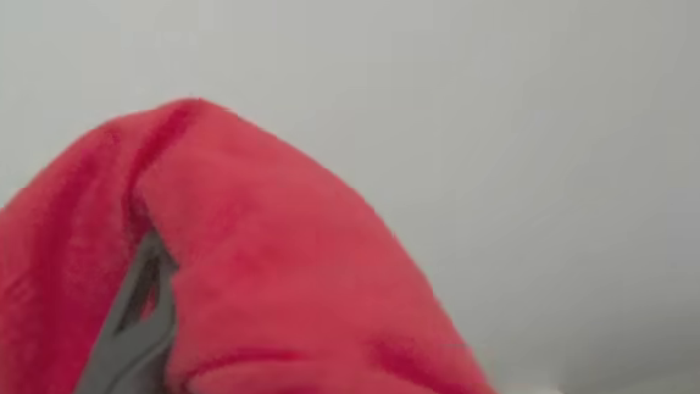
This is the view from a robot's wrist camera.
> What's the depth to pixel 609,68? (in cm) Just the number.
65.5
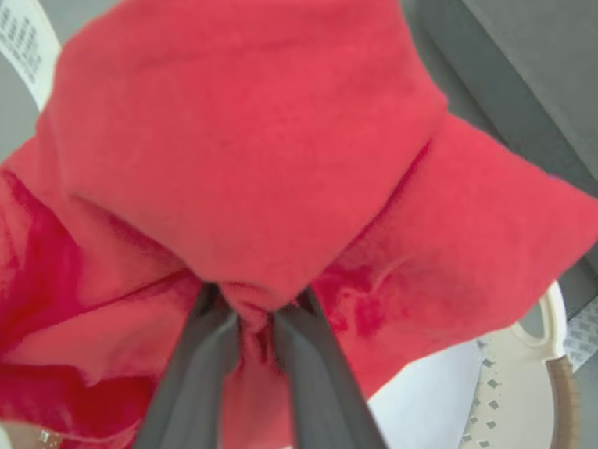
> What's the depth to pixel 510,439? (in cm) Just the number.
23.7
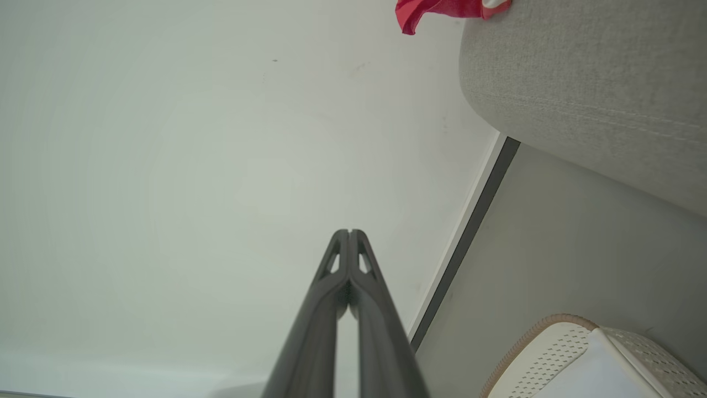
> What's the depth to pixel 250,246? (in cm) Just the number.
73.0
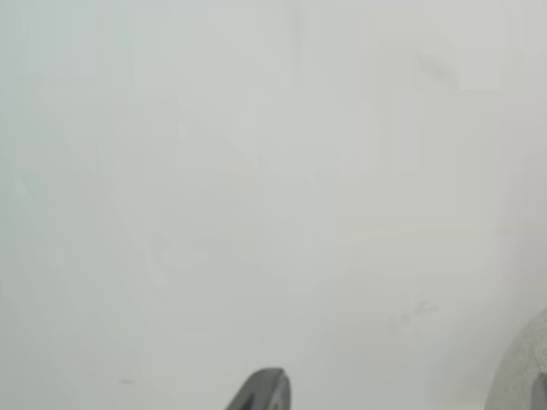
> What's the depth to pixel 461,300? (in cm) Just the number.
58.5
